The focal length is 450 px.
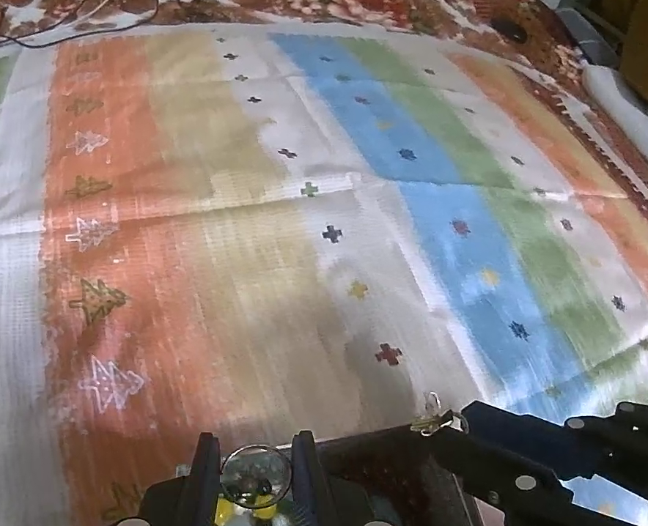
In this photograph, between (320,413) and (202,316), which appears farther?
(202,316)

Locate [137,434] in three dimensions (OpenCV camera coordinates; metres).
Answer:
(-0.109, 0.100, 0.234)

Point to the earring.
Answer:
(430, 416)

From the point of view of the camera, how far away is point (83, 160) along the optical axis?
37.7 centimetres

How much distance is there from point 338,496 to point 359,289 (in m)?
0.267

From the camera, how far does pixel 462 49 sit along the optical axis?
2.756 ft

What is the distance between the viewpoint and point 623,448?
0.124m

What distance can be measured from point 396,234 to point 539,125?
19.28 inches

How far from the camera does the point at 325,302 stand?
335 millimetres

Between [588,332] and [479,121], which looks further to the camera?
[479,121]

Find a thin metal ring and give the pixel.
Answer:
[256, 476]

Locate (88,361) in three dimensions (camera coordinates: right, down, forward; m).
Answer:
(-0.149, 0.060, 0.253)

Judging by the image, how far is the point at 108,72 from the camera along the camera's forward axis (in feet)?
1.588

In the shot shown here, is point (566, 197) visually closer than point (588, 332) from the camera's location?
No

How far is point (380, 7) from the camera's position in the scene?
0.834m

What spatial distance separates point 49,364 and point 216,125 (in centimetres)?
30.0

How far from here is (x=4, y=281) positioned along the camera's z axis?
272 millimetres

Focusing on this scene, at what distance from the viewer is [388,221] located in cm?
40.4

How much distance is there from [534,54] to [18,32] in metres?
1.079
